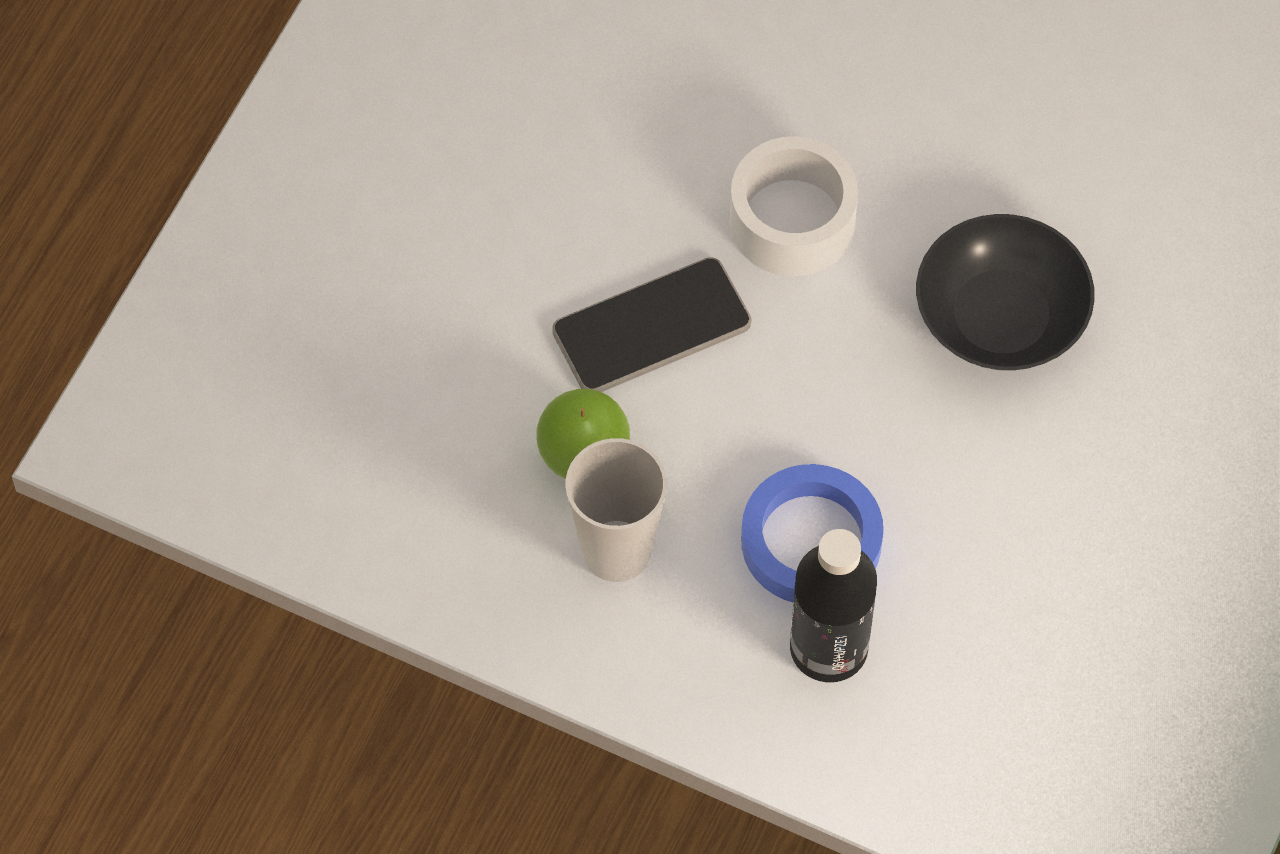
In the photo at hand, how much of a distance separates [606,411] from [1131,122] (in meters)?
0.51

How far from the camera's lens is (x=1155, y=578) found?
298.5 centimetres

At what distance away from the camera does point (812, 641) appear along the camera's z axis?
289.0cm

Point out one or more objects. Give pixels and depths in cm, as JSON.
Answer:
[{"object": "phone", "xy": [651, 325], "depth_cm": 307.3}]

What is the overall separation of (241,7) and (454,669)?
125.3 cm

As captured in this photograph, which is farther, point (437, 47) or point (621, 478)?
point (437, 47)

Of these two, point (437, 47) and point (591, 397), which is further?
point (437, 47)

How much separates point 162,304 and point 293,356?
0.373 feet

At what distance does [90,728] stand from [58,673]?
2.54 inches

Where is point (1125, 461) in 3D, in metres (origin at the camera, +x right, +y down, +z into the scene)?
(0.371, 0.026, 3.030)

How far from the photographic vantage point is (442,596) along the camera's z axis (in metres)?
2.98

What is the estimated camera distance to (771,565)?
2963 millimetres

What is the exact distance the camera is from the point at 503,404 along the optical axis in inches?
120.12

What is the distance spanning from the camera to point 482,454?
3032mm

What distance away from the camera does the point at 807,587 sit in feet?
9.31

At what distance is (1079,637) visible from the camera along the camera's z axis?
2.96m

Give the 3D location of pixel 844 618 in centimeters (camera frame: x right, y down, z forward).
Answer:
(14.7, 13.7, 284.4)
